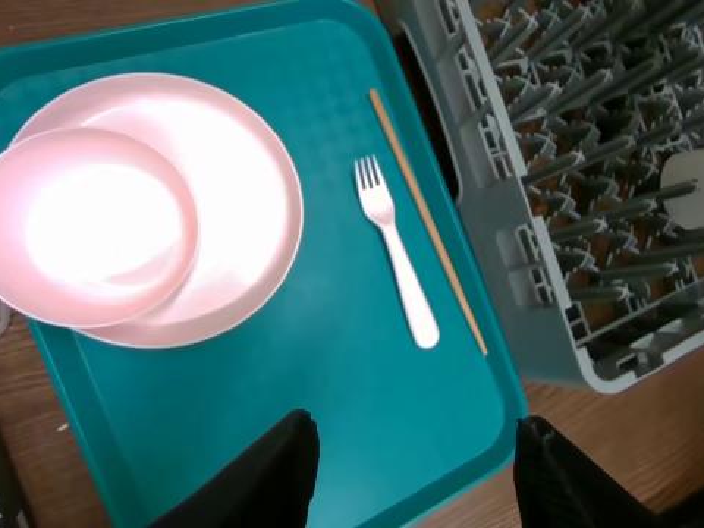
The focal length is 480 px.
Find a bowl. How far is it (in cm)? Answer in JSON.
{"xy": [82, 229], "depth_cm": 31.2}
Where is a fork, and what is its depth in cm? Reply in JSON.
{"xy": [373, 188], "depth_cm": 38.2}
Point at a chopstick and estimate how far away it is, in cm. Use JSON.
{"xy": [373, 94], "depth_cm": 39.2}
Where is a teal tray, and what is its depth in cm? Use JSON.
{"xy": [414, 408], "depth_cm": 38.5}
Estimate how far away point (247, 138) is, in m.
0.349
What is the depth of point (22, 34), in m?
0.320
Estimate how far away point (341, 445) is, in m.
0.364
